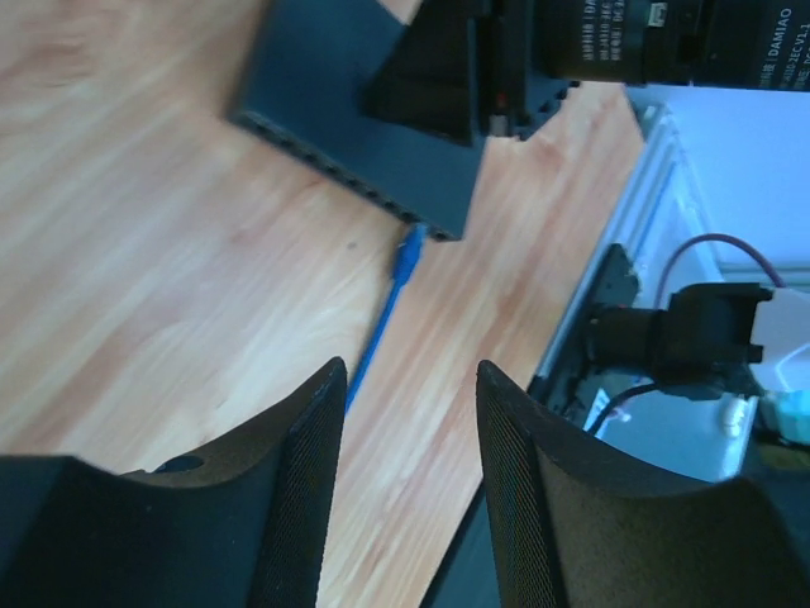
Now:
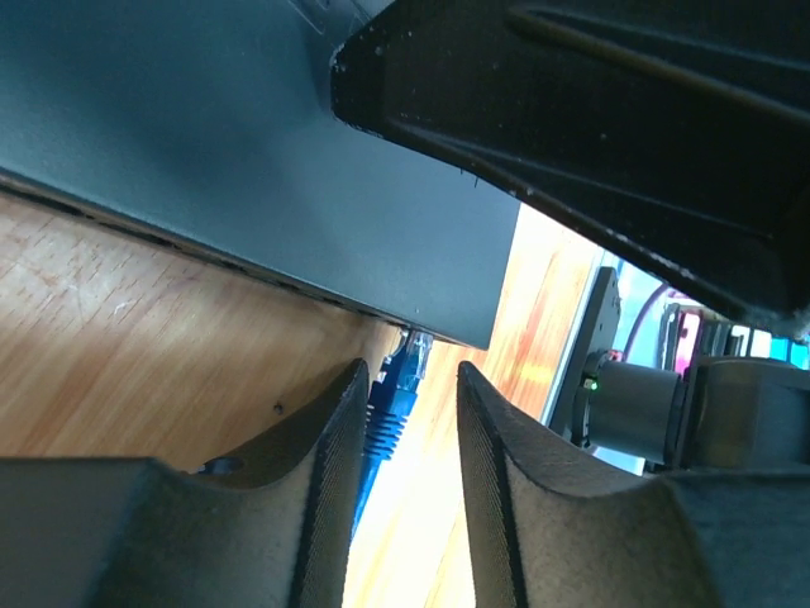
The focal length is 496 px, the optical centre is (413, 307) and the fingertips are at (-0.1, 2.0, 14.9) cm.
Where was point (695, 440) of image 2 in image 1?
[662, 344]
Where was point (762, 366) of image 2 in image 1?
[702, 287]
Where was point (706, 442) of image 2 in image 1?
[668, 343]
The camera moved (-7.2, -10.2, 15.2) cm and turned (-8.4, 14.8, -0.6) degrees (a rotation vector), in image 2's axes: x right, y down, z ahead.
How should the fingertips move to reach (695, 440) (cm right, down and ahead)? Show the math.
Match in image 1: (662, 344)
Lens distortion: small
Corrected for the turn = (662, 344) rotated by (8.4, -14.8, 0.6) degrees = (517, 272)
Parallax in x = 517 - 695 = -178 px
Pixels from centre = 517 - 413 = 104 px
Depth = (focal length * move right - pixels from centre * move ahead) / parallax = (496 * (-7.2) - 104 * 15.2) / (-178) = (-3571.2 - 1580.8) / (-178) = -5152 / (-178) = 28.9 cm
Right of the camera: about 16.7 cm
Down from the camera: about 7.8 cm
From the fingertips = (right, down, depth) - fingertips = (16.7, 7.8, 28.9) - (-0.1, 2.0, 14.9) = (16.8, 5.8, 14.0) cm
Would the fingertips close on that exact spot? no
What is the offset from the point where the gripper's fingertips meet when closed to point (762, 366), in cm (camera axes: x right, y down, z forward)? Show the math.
Match in image 1: (702, 287)
Lens distortion: small
Corrected for the turn = (702, 287) rotated by (8.4, -14.8, 0.6) degrees = (553, 221)
Parallax in x = 553 - 762 = -209 px
Pixels from centre = 553 - 413 = 140 px
Depth = (focal length * move right - pixels from centre * move ahead) / parallax = (496 * (-7.2) - 140 * 15.2) / (-209) = (-3571.2 - 2128) / (-209) = -5699.2 / (-209) = 27.3 cm
Right of the camera: about 19.5 cm
Down from the camera: about 3.3 cm
From the fingertips = (right, down, depth) - fingertips = (19.5, 3.3, 27.3) - (-0.1, 2.0, 14.9) = (19.6, 1.3, 12.4) cm
Would the fingertips close on that exact spot? no
